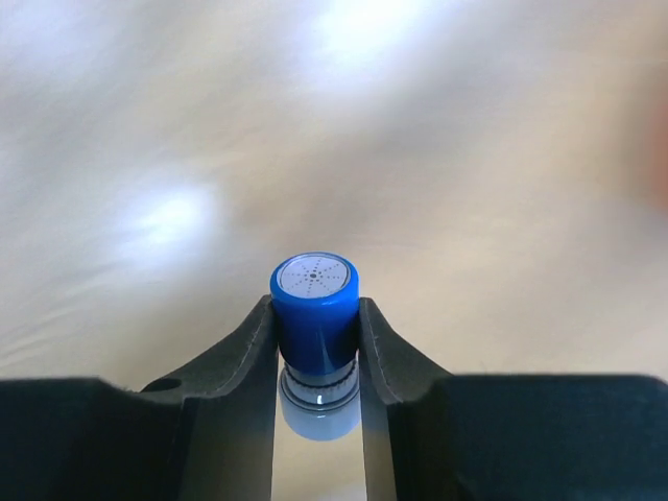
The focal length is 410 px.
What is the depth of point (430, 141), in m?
0.23
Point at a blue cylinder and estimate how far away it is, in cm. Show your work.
Location: (314, 286)
Opposite edges: (314, 253), (314, 375)
Size in pixels = 375 - 253 = 122 px
Real size ≈ 3.9 cm
Depth = focal length * real size / size in pixels = 410 * 3.9 / 122 = 13.1 cm
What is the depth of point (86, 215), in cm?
19.6
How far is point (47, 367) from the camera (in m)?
0.22
